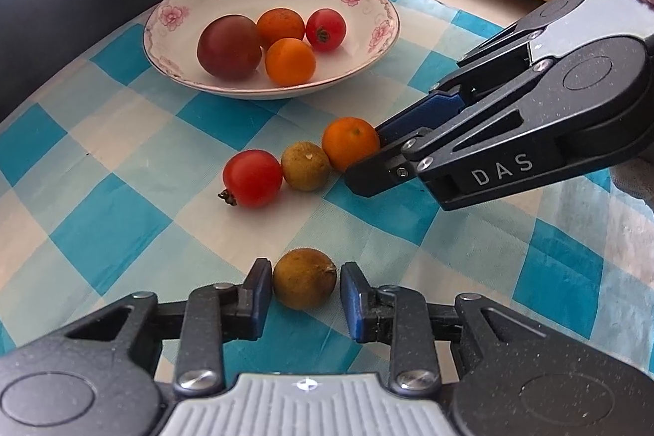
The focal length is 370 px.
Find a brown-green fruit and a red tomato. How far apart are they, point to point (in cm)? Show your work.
Brown-green fruit: pixel (306, 166), depth ≈ 18.5 cm
Red tomato: pixel (252, 177), depth ≈ 17.7 cm
Offset across the image ≈ 2.6 cm
Depth offset = 18.5 − 17.7 = 0.8 cm
Total distance = √(offset across the image² + depth offset²) = √(2.6² + 0.8²) = 2.7 cm
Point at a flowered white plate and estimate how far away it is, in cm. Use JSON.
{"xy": [183, 1], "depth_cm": 26.6}
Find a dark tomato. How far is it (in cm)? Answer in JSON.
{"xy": [228, 47], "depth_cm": 21.2}
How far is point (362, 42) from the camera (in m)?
0.254
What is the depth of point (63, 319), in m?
0.147
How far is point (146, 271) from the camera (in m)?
0.167
